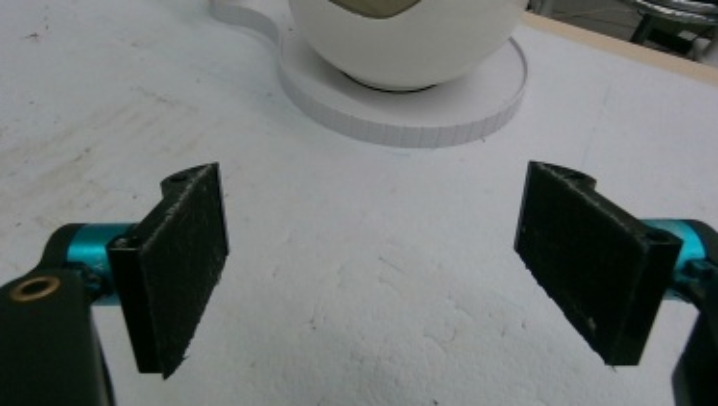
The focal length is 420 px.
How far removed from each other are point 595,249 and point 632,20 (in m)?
2.223

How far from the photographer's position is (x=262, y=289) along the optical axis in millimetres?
175

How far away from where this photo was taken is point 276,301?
0.172 meters

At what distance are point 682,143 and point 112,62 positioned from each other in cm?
36.9

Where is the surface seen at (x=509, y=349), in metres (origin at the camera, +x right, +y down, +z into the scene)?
(0.059, 0.058, 0.167)

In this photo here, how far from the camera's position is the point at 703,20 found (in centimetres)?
78.0

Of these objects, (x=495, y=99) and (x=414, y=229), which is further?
(x=495, y=99)

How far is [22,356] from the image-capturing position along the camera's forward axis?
0.169ft

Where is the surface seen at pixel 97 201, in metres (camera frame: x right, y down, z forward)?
(-0.129, -0.001, 0.199)

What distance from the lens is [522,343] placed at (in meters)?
0.169

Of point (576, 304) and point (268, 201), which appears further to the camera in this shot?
point (268, 201)

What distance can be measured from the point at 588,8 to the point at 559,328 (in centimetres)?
214.1

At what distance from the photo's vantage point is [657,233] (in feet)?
0.249

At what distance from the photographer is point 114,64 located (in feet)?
0.905

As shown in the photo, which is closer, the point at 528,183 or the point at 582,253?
the point at 582,253

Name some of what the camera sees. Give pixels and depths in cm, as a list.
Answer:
- bowl [407, 33]: 19.7 cm

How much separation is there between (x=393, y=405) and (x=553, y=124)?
200mm

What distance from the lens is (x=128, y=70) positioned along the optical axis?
0.272 m
